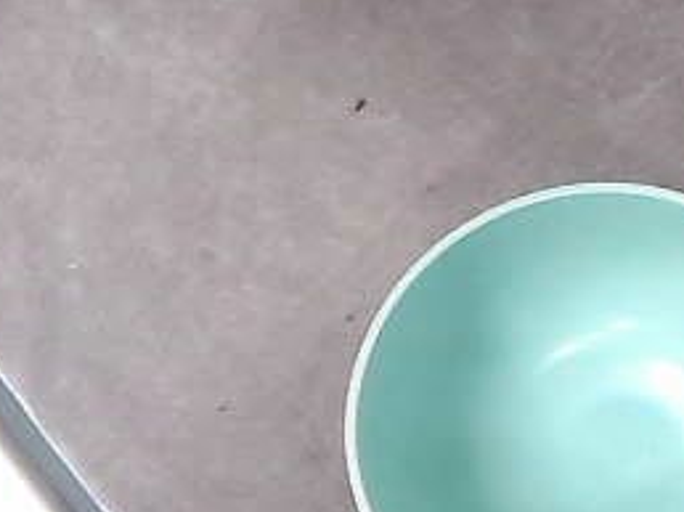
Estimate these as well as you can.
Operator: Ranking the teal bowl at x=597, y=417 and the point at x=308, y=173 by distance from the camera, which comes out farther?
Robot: The point at x=308, y=173, I'd say.
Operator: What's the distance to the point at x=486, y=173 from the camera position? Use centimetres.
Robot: Maybe 38.1cm.
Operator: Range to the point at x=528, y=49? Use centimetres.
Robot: 39.5cm, roughly.
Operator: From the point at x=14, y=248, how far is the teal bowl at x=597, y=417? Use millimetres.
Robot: Somewhere around 221mm.
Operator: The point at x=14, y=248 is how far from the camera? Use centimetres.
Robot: The camera is 43.7cm from the point at x=14, y=248.
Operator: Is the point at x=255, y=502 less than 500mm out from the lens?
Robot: yes
